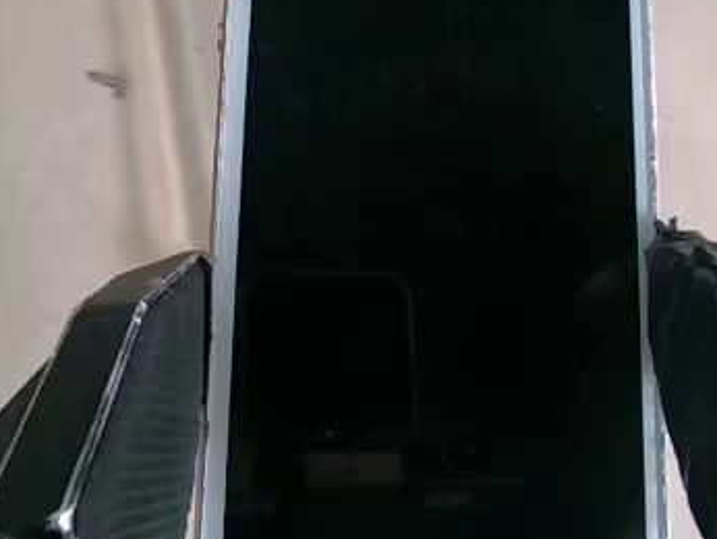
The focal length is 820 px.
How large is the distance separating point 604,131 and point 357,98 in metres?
0.03

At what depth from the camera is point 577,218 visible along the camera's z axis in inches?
3.99

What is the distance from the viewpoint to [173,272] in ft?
0.30

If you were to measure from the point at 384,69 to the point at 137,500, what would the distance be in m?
0.06

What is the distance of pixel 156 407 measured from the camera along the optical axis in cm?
7.9

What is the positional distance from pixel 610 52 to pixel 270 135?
1.81 inches

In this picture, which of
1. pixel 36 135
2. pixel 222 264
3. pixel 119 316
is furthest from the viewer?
pixel 36 135

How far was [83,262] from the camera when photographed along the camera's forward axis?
0.14 metres

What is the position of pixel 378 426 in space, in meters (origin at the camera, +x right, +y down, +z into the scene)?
(0.002, 0.018, 0.097)

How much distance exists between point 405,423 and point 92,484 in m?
0.04

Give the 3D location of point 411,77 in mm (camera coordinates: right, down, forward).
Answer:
(7, -25, 103)

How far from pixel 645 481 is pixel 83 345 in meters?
0.07

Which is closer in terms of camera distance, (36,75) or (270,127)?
(270,127)

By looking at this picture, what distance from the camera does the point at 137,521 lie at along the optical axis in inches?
2.83

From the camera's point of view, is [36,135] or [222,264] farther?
[36,135]

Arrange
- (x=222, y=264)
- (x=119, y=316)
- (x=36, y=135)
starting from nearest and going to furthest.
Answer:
(x=119, y=316) < (x=222, y=264) < (x=36, y=135)

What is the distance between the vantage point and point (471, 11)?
0.345ft

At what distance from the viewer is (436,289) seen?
3.90 inches

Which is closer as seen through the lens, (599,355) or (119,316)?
(119,316)

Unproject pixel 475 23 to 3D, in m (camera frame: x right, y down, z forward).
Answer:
(0.015, -0.032, 0.105)

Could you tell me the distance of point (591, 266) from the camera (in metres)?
0.10

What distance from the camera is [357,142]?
0.332ft

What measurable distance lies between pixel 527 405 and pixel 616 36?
0.05 m
